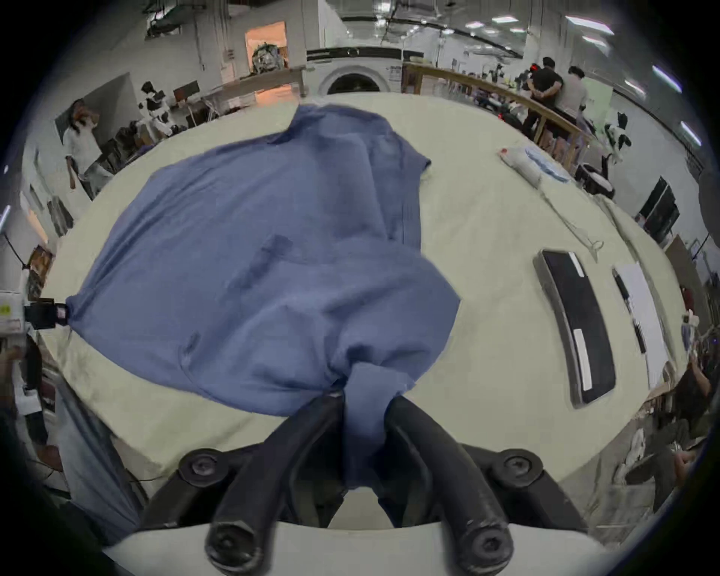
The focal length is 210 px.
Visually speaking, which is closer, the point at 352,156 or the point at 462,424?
the point at 462,424

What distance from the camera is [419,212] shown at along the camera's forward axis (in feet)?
0.690

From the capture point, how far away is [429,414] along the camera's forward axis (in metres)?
0.122

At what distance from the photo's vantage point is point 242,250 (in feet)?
0.650

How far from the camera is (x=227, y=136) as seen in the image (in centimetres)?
42.3

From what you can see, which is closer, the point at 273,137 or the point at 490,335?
the point at 490,335

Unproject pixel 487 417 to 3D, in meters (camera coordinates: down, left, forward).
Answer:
(0.092, -0.091, 0.115)

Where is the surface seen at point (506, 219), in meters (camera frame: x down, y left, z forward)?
(-0.084, -0.181, 0.214)

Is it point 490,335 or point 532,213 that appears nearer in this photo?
point 490,335

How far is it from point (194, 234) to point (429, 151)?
0.379 metres

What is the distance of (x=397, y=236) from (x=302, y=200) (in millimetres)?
120

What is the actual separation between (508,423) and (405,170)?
11.32 inches

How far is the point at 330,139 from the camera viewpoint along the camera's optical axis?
0.893ft

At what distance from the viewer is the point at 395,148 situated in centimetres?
28.6

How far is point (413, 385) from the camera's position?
13.1 centimetres

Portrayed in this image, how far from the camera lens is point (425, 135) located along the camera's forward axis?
1.141 feet

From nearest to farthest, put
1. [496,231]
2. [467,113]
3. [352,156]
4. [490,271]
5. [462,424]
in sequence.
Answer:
1. [462,424]
2. [490,271]
3. [496,231]
4. [352,156]
5. [467,113]

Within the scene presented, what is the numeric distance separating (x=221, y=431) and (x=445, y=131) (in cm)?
62.1

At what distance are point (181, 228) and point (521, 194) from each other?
0.504 m

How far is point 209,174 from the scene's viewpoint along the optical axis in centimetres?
29.4

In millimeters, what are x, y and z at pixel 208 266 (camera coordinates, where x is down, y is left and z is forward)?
(-23, 161, 190)

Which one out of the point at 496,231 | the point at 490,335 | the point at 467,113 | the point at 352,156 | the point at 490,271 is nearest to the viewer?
the point at 490,335

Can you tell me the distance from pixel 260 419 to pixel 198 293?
0.445 feet
